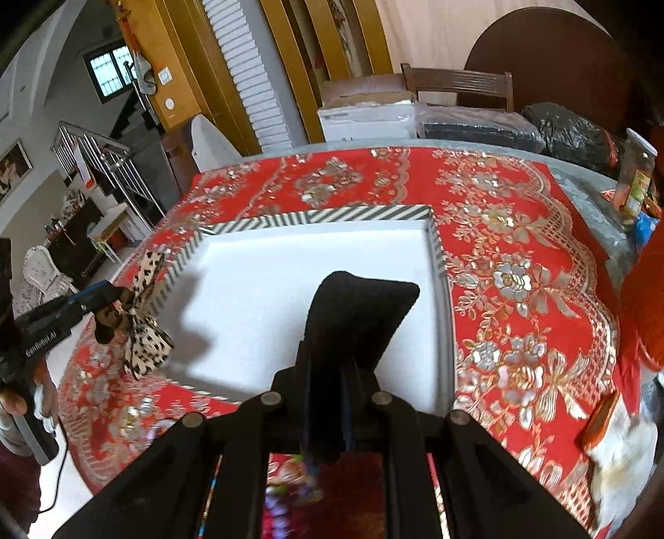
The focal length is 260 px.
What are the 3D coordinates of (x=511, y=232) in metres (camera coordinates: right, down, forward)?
(0.241, -0.065, 0.249)

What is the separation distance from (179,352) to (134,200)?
7.842 feet

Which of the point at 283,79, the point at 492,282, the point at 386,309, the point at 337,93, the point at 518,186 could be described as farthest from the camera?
the point at 283,79

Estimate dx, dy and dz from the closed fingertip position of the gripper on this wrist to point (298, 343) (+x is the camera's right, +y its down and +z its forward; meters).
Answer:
(-0.022, 0.020, 0.103)

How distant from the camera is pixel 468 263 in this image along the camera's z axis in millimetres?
240

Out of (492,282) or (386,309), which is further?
(492,282)

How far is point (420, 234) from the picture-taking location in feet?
0.897

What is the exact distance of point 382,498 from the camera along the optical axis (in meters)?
0.130

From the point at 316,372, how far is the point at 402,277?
17.3 centimetres

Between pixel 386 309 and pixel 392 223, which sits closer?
pixel 386 309

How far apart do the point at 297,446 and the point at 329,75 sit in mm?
1128

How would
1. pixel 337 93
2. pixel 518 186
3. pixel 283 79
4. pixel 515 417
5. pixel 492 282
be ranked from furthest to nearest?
1. pixel 283 79
2. pixel 337 93
3. pixel 518 186
4. pixel 492 282
5. pixel 515 417

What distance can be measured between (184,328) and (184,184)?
1282 millimetres

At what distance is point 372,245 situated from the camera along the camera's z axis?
0.284 meters

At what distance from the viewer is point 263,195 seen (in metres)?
0.453

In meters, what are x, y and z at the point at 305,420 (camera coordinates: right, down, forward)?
(-0.005, 0.043, 0.072)

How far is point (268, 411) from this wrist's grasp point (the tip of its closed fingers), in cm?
6.0

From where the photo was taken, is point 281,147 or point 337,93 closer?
point 337,93

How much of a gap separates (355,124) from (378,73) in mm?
413

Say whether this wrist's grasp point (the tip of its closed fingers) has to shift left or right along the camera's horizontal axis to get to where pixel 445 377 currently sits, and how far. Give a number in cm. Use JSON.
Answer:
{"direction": "right", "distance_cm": 9.5}

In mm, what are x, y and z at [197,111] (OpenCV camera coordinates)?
(-598, -840, 921)

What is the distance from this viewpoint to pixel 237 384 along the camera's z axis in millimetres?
217

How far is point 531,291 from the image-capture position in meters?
0.196

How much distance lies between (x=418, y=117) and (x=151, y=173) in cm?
277.3

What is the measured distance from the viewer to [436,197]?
32.4 cm

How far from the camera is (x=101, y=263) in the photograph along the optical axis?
2446mm

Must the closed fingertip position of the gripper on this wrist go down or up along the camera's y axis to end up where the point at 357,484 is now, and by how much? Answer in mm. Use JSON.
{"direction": "down", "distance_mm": 111}
